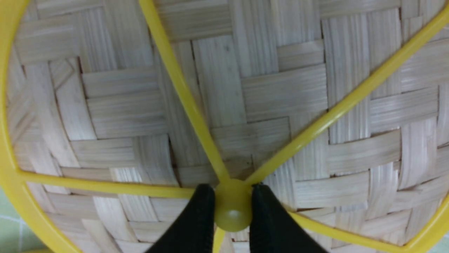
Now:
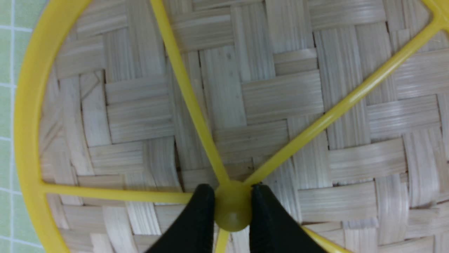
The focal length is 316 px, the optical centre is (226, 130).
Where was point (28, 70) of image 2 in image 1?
out of view
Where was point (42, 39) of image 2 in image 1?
out of view
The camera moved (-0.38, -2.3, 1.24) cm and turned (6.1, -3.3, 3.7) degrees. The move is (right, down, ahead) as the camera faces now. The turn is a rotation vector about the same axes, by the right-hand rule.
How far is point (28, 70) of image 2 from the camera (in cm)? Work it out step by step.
Match in image 1: out of view, so can't triangulate
Depth by eye ≈ 13.6 cm
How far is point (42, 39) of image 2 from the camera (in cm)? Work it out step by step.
Match in image 1: out of view, so can't triangulate
Depth by eye ≈ 13.4 cm
